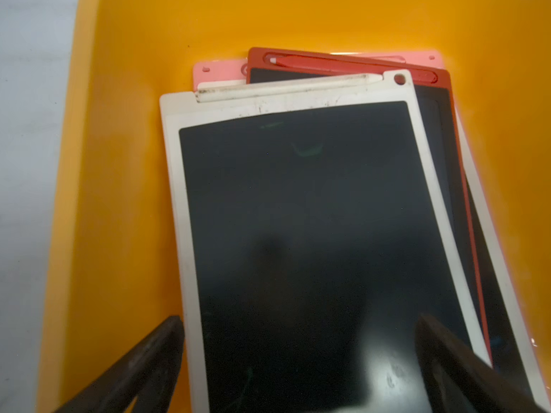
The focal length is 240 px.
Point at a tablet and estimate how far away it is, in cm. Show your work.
Pixel: (317, 249)
Edge pixels: (179, 263), (453, 235)
Span in pixels = sqrt((453 - 179)^2 + (263 - 235)^2) = 275 px
Physical span ≈ 14.7 cm
Distance from the camera = focal length * physical span / span in pixels = 240 * 14.7 / 275 = 12.8 cm
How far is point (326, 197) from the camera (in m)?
0.13
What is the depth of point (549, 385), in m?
0.14
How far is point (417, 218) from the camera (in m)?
0.14
